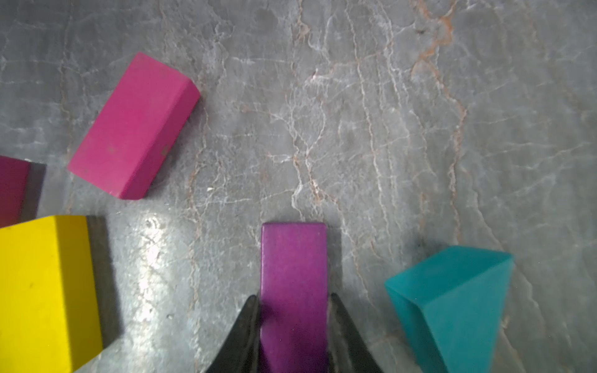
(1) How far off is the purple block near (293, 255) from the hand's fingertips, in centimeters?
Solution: The gap is 2.4 centimeters.
